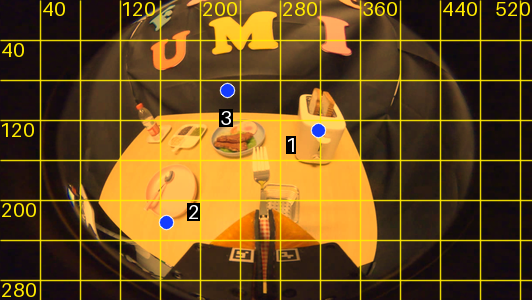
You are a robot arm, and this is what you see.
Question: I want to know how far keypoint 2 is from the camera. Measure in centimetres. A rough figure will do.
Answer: 28 centimetres

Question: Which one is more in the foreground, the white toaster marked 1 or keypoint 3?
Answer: the white toaster marked 1

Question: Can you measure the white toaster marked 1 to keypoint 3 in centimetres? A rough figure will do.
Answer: 62 centimetres

